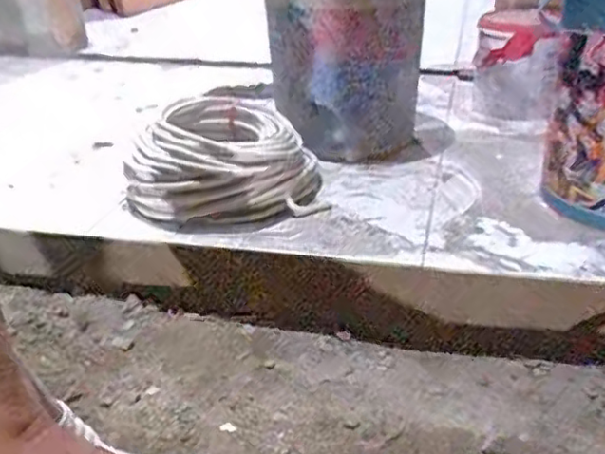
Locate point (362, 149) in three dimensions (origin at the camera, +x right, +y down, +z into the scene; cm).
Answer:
(11.8, -14.7, 125.1)

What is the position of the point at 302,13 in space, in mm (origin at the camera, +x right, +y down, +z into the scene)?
(3, -371, 1167)

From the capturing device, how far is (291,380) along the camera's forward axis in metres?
0.881

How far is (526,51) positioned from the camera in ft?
4.543

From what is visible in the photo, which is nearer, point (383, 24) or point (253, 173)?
point (253, 173)

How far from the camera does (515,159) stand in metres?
1.207

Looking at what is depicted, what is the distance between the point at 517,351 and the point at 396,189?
36.9 cm

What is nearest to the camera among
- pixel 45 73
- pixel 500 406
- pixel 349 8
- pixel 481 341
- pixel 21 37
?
pixel 500 406

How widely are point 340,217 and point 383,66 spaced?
0.373 metres

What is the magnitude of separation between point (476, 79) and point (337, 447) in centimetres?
115.2

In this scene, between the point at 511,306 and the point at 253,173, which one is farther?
the point at 253,173

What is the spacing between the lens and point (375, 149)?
1.265 metres

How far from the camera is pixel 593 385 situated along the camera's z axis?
83.7 cm

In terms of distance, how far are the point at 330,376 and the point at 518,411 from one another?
0.844 feet

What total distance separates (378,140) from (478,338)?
506mm

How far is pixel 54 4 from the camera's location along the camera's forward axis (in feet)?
6.766

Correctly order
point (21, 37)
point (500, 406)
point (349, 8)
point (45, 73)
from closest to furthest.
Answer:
point (500, 406) < point (349, 8) < point (45, 73) < point (21, 37)

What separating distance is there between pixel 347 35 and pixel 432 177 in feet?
0.977

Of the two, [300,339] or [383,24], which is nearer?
[300,339]

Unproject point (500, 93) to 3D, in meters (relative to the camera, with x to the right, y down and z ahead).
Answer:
(0.471, -0.313, 1.522)

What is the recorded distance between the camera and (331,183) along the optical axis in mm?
1121

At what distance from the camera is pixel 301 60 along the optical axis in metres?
1.212

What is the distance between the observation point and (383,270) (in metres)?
0.908
